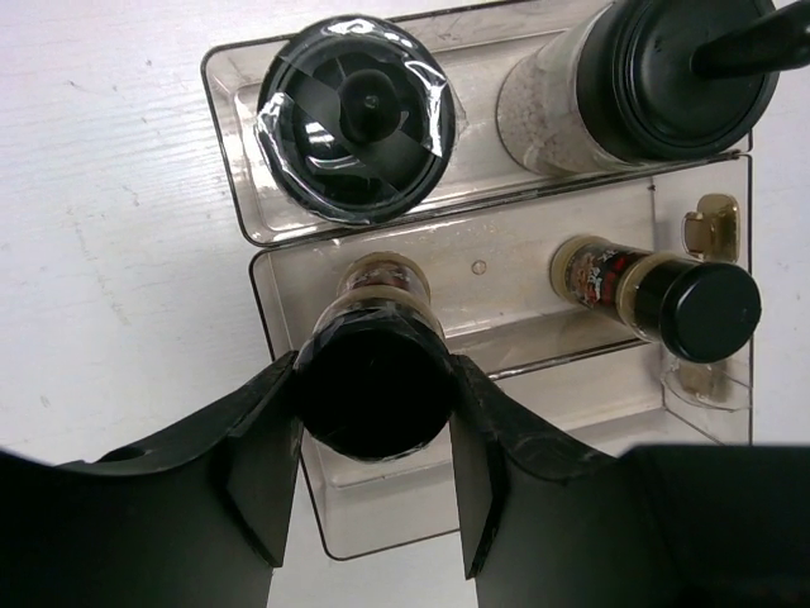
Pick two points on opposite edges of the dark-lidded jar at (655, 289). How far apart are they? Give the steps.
True size: about 3.8 cm
Endpoints: (646, 339), (663, 252)
Size in the image = sqrt((663 - 646)^2 + (339 - 252)^2) = 89 px
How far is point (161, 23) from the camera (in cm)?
23.5
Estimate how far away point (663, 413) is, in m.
0.323
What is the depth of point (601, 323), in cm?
27.2
